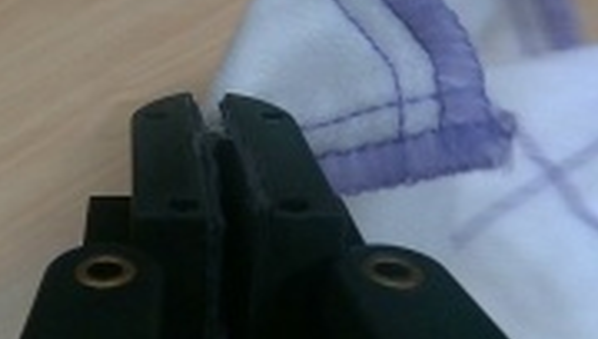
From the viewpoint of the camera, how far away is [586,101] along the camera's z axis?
22.4 cm

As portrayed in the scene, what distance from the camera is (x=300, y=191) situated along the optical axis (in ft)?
0.278

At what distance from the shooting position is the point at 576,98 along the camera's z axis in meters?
0.224

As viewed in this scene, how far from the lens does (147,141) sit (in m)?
0.096

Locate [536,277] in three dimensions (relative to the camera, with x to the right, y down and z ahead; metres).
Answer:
(0.057, 0.026, 0.196)

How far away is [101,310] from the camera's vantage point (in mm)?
65

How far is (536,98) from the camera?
8.77 inches

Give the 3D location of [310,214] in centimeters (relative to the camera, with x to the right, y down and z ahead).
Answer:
(0.1, 0.5, 8.0)

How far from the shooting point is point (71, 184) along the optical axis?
0.204m

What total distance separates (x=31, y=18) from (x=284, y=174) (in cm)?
17.9

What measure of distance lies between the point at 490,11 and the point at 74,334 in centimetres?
20.0

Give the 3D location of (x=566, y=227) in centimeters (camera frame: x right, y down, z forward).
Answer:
(6.6, 1.5, 20.5)

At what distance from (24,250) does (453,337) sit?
0.501 ft

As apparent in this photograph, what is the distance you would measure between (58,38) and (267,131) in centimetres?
15.6

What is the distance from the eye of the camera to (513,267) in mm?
197

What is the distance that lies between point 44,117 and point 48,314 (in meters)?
0.163

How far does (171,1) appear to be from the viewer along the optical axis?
242 mm
